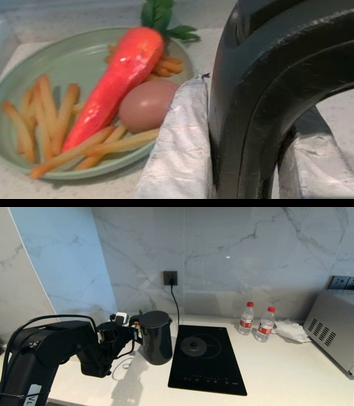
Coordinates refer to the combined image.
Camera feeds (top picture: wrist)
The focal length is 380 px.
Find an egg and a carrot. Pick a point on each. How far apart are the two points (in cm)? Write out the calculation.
Egg: at (146, 106), depth: about 31.9 cm
Carrot: at (117, 80), depth: about 34.4 cm
Offset in the image plane: about 3.8 cm
Depth offset = 34.4 - 31.9 = 2.5 cm
Straight-line distance = sqrt(offset in the image plane^2 + depth offset^2) = sqrt(3.8^2 + 2.5^2) = 4.5 cm
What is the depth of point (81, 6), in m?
0.445
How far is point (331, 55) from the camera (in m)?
0.082
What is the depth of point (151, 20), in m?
0.386
